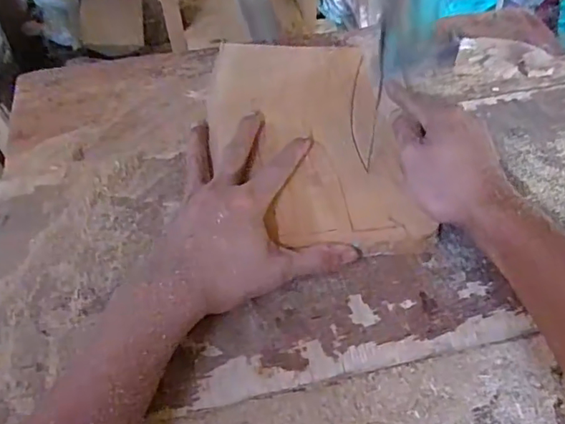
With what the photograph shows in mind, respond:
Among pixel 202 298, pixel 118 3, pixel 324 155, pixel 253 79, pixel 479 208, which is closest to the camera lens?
pixel 202 298

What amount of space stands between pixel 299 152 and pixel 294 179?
0.079 feet

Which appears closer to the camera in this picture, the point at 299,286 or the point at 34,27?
the point at 299,286

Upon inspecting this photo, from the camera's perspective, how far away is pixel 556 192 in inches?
18.16

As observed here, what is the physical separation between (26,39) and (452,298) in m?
1.536

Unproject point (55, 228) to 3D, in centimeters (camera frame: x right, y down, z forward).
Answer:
(-18.7, 1.4, 43.6)

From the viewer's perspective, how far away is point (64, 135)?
0.515m

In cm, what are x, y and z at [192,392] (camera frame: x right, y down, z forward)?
(-6.0, 12.0, 35.3)

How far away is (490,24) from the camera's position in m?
0.628

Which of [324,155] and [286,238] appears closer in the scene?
[286,238]

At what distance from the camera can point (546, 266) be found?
0.340 metres

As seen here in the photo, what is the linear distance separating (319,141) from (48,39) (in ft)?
4.642

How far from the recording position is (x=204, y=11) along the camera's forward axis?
105.7cm

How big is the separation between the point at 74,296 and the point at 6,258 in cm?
6.9

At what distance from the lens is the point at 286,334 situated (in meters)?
0.378

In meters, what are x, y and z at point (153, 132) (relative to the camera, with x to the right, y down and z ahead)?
(-0.125, -0.077, 0.512)

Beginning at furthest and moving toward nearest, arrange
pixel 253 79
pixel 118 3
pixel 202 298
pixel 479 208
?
pixel 118 3, pixel 253 79, pixel 479 208, pixel 202 298

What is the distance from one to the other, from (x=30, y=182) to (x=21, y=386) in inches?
7.31

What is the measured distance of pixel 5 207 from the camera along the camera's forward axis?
450mm

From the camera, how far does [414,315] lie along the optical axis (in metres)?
0.390

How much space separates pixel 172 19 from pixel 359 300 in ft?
2.538

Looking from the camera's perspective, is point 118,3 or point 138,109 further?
point 118,3

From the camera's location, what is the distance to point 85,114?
1.758ft
